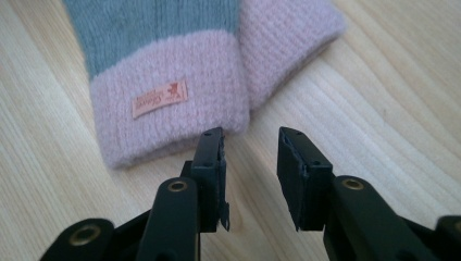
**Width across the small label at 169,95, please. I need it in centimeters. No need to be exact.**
1

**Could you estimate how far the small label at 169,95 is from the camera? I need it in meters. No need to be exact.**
0.12

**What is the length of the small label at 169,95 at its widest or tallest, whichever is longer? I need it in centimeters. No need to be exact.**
3

